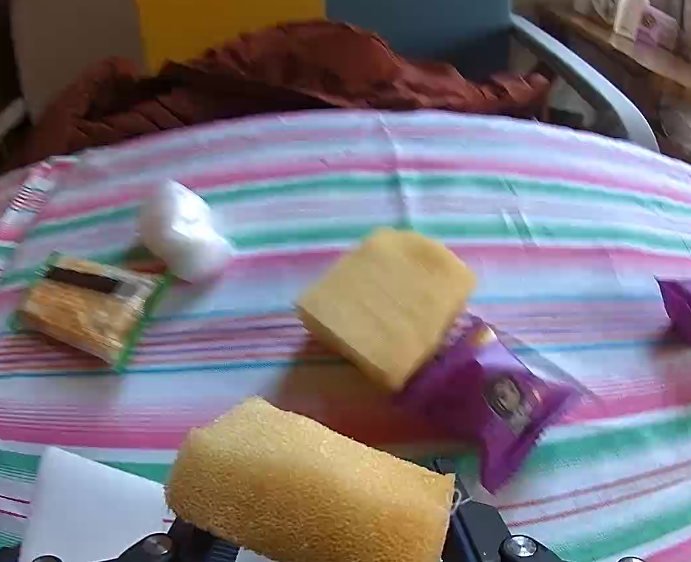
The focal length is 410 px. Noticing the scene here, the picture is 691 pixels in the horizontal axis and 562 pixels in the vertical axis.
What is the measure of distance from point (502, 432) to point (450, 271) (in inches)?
2.73

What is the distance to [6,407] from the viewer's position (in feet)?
0.529

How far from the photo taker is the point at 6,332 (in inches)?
7.67

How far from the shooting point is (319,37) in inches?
15.66

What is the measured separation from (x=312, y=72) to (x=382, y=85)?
7.7 centimetres

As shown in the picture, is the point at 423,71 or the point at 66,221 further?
the point at 423,71

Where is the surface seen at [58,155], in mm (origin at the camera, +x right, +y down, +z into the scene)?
(-370, -187, 418)

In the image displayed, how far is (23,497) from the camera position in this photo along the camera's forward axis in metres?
0.129

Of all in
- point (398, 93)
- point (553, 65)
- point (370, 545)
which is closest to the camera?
point (370, 545)

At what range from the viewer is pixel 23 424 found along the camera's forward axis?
0.155 meters

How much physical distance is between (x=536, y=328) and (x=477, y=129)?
197 mm

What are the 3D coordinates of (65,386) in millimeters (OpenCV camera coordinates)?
(-148, 48, 171)

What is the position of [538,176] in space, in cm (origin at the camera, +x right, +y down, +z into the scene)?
(14.2, -8.3, 27.2)

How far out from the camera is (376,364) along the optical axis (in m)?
0.141

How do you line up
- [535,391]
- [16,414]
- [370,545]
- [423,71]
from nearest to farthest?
[370,545] → [535,391] → [16,414] → [423,71]

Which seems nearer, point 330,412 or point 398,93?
point 330,412

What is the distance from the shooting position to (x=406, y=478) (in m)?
0.076

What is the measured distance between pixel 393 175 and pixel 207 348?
0.164m

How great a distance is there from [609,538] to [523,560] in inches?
4.26

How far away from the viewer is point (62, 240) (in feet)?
0.808

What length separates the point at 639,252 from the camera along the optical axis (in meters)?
0.225

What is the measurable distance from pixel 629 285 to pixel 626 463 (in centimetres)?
11.5

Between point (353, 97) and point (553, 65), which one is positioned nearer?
point (353, 97)
